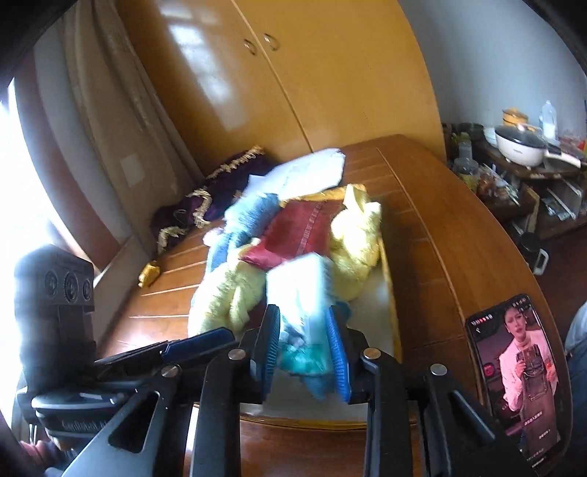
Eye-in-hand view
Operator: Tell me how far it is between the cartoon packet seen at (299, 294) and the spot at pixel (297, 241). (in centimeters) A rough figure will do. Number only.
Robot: 7
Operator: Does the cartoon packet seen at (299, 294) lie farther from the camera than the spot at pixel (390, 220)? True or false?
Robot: false
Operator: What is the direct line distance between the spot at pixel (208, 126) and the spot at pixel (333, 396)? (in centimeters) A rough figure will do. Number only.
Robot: 78
